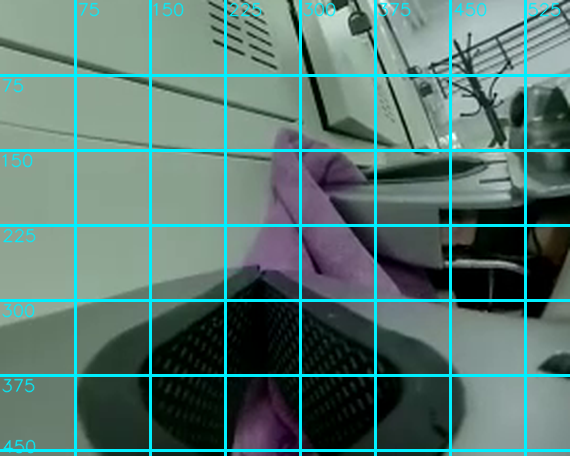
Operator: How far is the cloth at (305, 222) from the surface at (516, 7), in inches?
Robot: ~271.2 inches
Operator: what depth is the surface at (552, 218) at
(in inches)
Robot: ~3.9 inches
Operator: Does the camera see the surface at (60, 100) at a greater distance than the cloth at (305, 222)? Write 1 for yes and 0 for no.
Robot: 0
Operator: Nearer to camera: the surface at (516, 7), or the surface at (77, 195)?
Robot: the surface at (77, 195)
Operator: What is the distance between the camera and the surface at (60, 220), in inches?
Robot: ~3.7 inches
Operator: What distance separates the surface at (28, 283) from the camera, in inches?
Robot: ~3.3 inches
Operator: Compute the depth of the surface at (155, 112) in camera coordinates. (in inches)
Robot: ~5.0 inches
